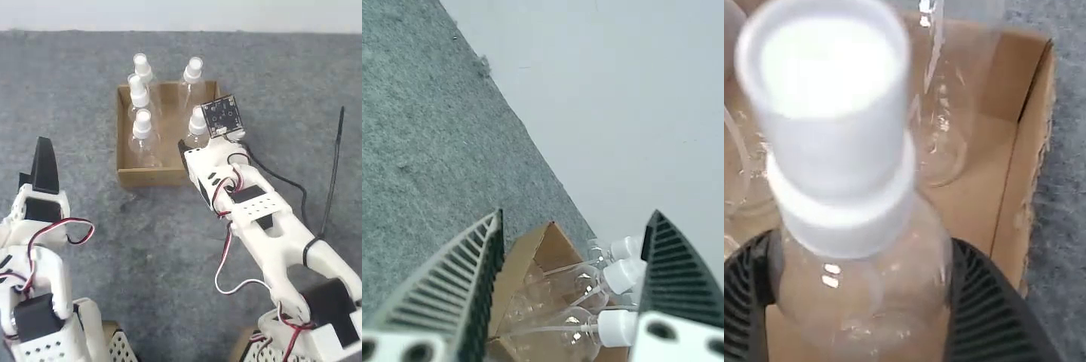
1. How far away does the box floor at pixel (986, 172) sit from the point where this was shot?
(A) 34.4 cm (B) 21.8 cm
(B) 21.8 cm
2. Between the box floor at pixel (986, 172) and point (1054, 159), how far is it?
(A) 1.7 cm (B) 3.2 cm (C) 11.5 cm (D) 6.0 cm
(B) 3.2 cm
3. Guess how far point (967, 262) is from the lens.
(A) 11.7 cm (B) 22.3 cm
(A) 11.7 cm
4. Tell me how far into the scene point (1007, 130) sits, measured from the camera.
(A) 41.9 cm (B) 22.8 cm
(B) 22.8 cm
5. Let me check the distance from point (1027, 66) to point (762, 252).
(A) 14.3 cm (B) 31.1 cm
(A) 14.3 cm
